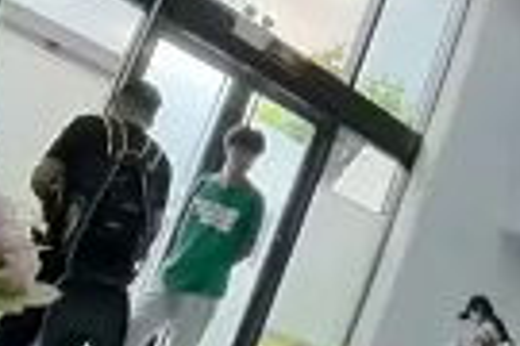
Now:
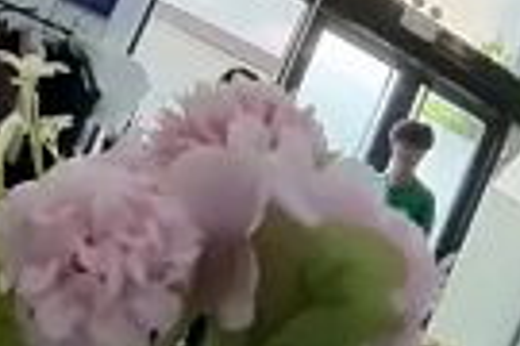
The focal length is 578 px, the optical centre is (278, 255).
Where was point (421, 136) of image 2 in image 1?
[254, 140]
